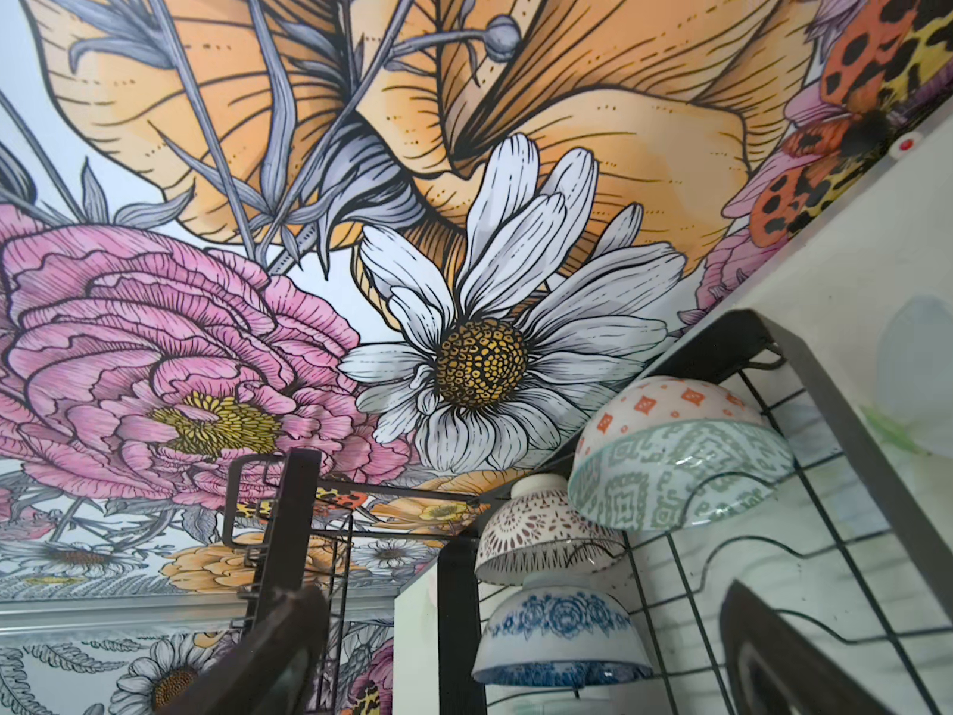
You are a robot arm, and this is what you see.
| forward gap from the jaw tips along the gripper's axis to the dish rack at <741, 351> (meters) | 0.156 |
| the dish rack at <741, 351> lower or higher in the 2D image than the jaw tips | higher |
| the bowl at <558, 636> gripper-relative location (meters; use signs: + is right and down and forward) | [+0.023, +0.137, +0.080] |
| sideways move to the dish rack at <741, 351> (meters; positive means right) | +0.134 |
